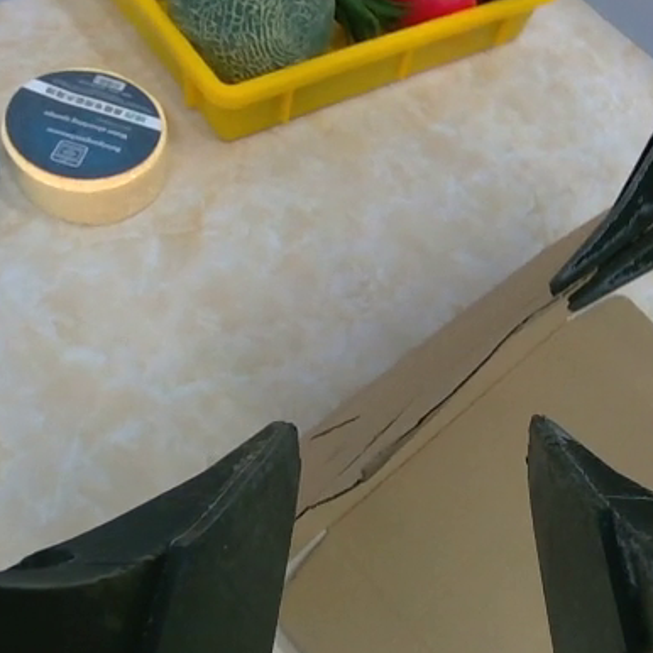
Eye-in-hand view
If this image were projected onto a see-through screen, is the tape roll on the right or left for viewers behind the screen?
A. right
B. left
A. right
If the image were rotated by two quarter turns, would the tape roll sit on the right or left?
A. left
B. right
B. right
